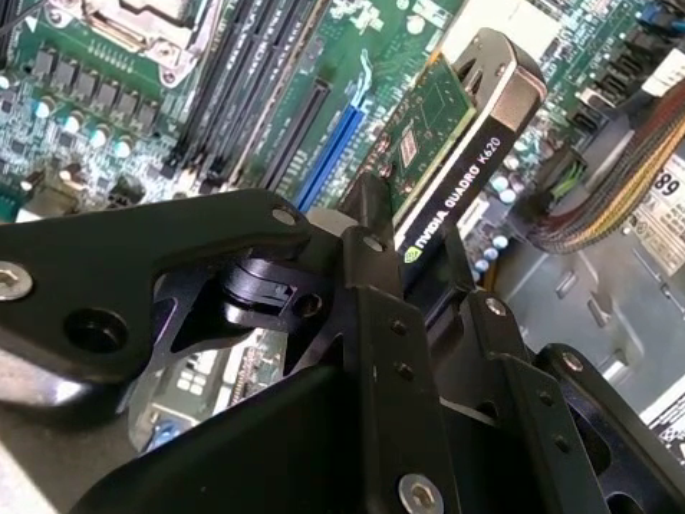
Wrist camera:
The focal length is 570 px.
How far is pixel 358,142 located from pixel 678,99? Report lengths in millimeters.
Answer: Just about 151 mm.
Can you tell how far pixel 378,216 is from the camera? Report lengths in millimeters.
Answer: The camera is 135 mm from pixel 378,216.
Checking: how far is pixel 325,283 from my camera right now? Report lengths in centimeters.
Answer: 11.3 cm or so.
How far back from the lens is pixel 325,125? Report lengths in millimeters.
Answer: Pixel 325,125 sits about 295 mm away.
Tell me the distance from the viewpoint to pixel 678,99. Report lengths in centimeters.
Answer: Around 21.4 cm.
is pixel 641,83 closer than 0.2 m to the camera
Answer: No
